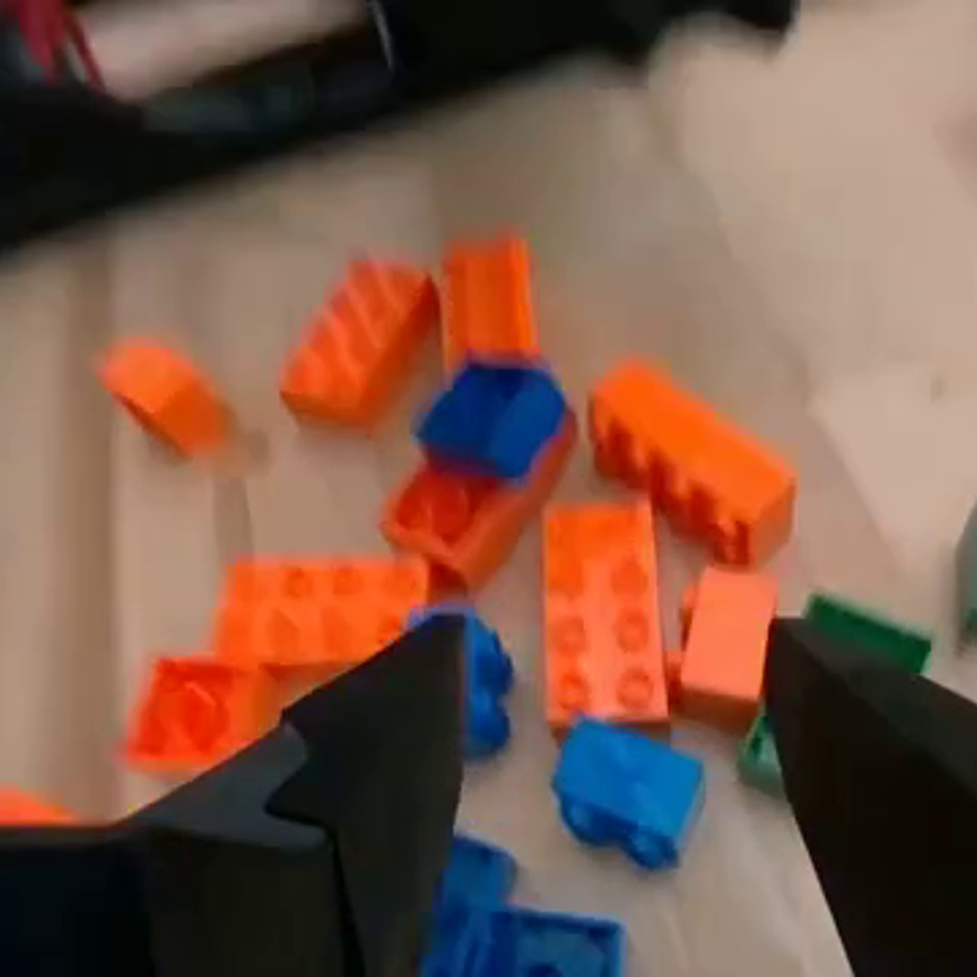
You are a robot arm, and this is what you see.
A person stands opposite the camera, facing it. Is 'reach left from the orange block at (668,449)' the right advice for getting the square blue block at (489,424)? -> no
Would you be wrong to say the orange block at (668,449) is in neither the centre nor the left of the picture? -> no
